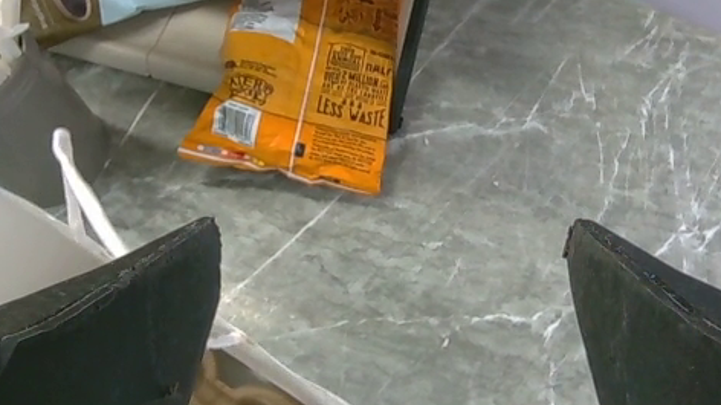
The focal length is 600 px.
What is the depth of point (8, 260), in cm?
30.7
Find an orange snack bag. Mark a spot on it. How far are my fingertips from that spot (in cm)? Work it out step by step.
Where the fingertips would meet: at (394, 230), depth: about 14.9 cm
Orange snack bag: at (301, 104), depth: about 51.4 cm
Forward = object depth - fingertip depth = 51.4 - 14.9 = 36.5 cm
Right of the fingertips: about -9.3 cm
Down from the fingertips: about -6.2 cm
Straight-line distance = sqrt(forward^2 + right^2 + down^2) = sqrt(36.5^2 + (-9.3)^2 + (-6.2)^2) = 38.2 cm
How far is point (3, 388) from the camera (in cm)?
7.1
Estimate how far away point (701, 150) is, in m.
0.600
